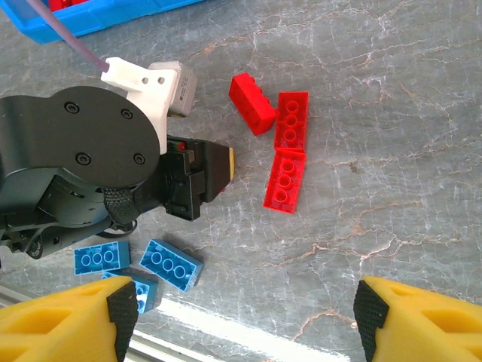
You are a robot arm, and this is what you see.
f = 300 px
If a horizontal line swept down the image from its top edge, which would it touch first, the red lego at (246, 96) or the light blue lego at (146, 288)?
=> The red lego
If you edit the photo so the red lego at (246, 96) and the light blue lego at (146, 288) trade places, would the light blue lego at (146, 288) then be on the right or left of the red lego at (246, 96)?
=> Right
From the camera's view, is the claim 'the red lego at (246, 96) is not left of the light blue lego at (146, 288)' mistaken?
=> No
